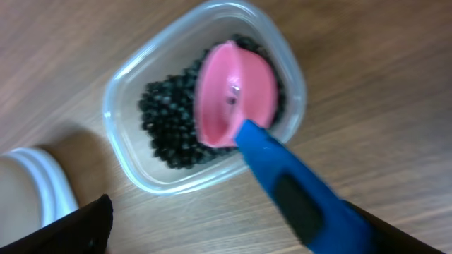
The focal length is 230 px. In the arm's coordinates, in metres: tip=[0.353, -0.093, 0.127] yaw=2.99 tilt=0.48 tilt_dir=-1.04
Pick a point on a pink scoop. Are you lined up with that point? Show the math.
Pink scoop: at (248, 92)
Going straight down, the gripper lands at: (268, 153)
Offset right in the picture ≈ -0.006 m
Offset up in the picture ≈ 0.056 m
Picture right, in the arm's axes = (cos(yaw), sin(yaw)) = (cos(2.99), sin(2.99)) = (-0.989, 0.151)
Picture up, in the arm's axes = (-sin(yaw), cos(yaw)) = (-0.151, -0.989)
Move = offset right * picture right + offset up * picture up = -0.006 * (-0.989, 0.151) + 0.056 * (-0.151, -0.989) = (-0.003, -0.056) m
New position = tip + move = (0.353, -0.093) + (-0.003, -0.056) = (0.350, -0.149) m
Length of the move = sqrt((-0.003)^2 + (-0.056)^2) = 0.056 m
Lined up (within 0.02 m)? 0.056 >= 0.02, so no
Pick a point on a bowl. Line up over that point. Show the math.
Bowl: at (220, 18)
Going straight down, the gripper lands at: (268, 153)
Offset right in the picture ≈ -0.028 m
Offset up in the picture ≈ 0.109 m
Picture right, in the arm's axes = (cos(yaw), sin(yaw)) = (cos(2.99), sin(2.99)) = (-0.989, 0.151)
Picture up, in the arm's axes = (-sin(yaw), cos(yaw)) = (-0.151, -0.989)
Move = offset right * picture right + offset up * picture up = -0.028 * (-0.989, 0.151) + 0.109 * (-0.151, -0.989) = (0.011, -0.112) m
New position = tip + move = (0.353, -0.093) + (0.011, -0.112) = (0.364, -0.205) m
Length of the move = sqrt(0.011^2 + (-0.112)^2) = 0.113 m
Already lined up (within 0.02 m)? 0.113 >= 0.02, so no
